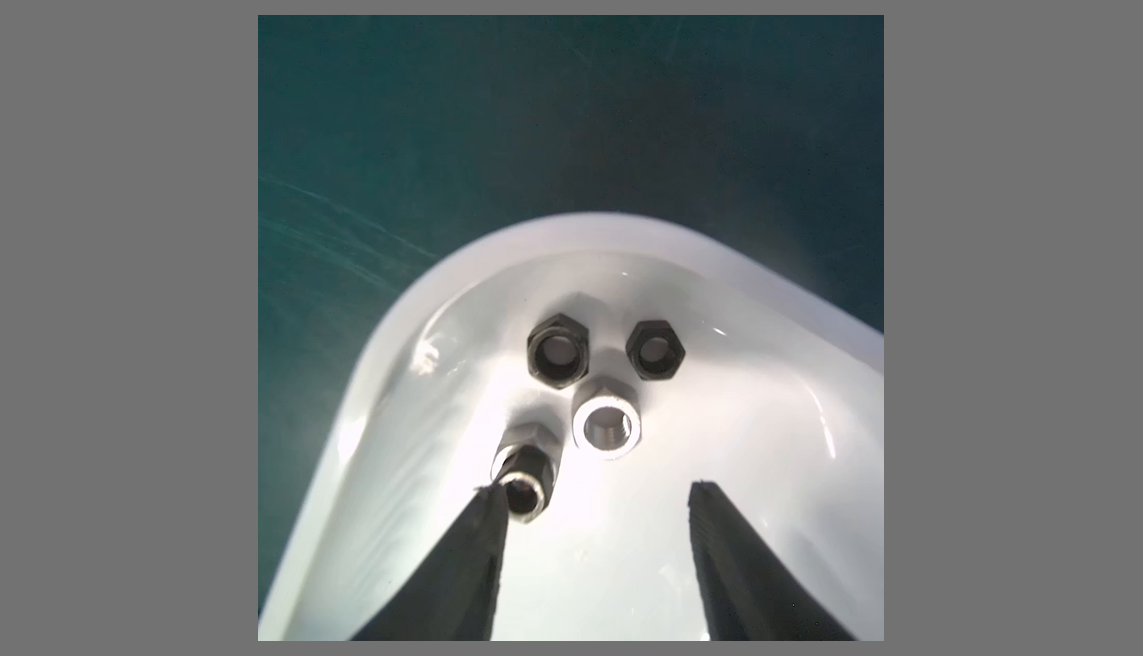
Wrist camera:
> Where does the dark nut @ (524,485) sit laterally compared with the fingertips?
Should be 2.5 centimeters left.
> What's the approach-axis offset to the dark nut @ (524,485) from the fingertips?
1.6 centimeters.
